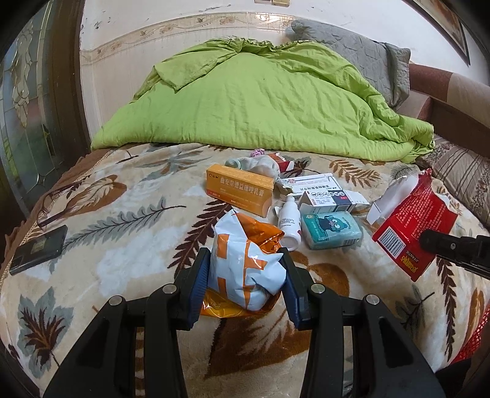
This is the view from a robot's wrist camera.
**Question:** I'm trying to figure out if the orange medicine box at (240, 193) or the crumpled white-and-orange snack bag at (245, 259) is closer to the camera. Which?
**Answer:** the crumpled white-and-orange snack bag

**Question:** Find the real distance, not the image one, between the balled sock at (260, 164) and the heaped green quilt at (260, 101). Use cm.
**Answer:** about 34.3 cm

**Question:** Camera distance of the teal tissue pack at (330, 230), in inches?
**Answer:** about 8.6 in

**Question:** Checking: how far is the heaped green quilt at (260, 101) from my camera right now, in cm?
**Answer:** about 50.6 cm

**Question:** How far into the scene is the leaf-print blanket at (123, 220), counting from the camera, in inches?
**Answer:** about 9.8 in

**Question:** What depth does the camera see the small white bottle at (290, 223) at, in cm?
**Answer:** about 21.8 cm

